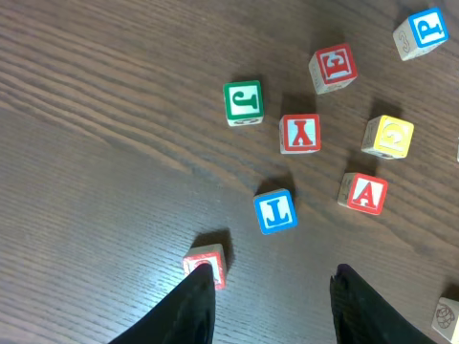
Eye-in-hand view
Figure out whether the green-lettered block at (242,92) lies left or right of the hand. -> left
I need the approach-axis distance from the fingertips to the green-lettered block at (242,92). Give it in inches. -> 7.2 inches
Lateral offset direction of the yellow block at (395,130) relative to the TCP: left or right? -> right
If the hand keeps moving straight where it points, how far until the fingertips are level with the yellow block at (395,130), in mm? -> 179 millimetres
